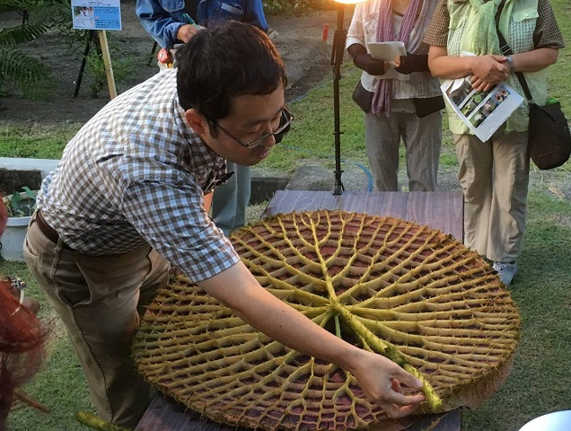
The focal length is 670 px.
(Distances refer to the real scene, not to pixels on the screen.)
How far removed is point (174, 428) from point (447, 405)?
499 millimetres

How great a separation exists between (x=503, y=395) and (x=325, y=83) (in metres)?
4.43

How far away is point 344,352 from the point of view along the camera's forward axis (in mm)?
1189

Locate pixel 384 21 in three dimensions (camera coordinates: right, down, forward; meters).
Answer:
(0.43, -0.85, 2.92)

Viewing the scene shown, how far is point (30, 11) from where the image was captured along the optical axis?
254 inches

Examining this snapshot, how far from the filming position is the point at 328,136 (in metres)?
5.00

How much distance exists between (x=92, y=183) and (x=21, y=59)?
4.69 metres

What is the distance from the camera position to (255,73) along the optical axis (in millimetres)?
1271

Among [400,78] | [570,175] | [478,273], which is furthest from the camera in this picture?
[570,175]

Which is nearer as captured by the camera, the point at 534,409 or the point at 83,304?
the point at 83,304

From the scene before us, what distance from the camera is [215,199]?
341 centimetres

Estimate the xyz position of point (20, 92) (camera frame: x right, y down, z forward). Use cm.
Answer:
(-258, -120, 651)

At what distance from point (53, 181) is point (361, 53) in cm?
169

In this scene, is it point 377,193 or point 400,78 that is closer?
point 377,193

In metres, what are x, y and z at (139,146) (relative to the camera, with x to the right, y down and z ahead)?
(-0.30, -0.14, 1.36)

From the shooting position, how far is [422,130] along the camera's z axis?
3.05 metres

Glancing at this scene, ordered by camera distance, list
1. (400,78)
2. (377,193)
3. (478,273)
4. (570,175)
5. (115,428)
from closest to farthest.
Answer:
(115,428), (478,273), (377,193), (400,78), (570,175)

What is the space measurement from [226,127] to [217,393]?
1.69 ft

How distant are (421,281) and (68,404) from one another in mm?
1612

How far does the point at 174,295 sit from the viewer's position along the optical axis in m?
1.57

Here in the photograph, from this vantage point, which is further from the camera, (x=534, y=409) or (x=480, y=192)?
(x=480, y=192)

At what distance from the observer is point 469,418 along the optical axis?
7.70 ft

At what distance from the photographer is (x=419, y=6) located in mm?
2893
